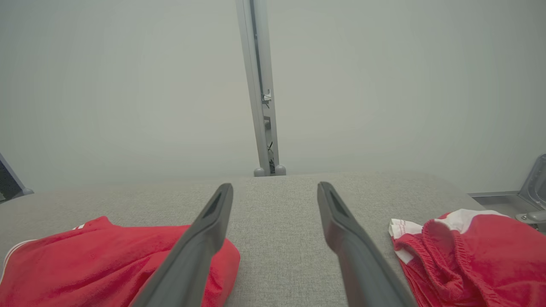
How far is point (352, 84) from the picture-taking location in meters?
0.61

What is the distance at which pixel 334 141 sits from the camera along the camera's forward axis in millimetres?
698

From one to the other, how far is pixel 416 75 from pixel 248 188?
58.4 centimetres

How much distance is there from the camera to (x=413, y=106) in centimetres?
63.3

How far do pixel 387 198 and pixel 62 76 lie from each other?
37.06 inches

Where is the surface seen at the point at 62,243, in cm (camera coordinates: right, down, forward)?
(-24.2, 8.6, 23.4)

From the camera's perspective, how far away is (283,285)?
228 mm

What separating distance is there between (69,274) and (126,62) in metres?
0.62

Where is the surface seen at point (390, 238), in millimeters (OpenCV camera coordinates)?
(156, 90, 274)

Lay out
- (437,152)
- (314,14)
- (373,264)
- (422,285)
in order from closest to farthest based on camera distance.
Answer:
1. (373,264)
2. (422,285)
3. (314,14)
4. (437,152)

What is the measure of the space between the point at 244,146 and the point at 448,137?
671mm

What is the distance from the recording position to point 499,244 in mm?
205

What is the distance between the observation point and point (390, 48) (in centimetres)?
56.9

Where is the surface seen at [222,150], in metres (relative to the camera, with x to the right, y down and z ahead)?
(-0.170, -0.066, 0.723)

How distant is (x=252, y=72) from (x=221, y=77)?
0.305 ft

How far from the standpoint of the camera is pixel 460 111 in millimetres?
630

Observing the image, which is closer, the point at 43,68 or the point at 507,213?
the point at 43,68

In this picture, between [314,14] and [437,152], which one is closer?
[314,14]

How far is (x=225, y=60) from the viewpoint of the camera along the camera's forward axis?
600mm

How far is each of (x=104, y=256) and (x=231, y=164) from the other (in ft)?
1.79

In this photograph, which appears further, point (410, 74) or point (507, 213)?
point (507, 213)

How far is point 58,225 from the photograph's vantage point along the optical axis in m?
0.35

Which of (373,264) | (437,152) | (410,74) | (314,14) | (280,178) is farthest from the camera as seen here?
(437,152)
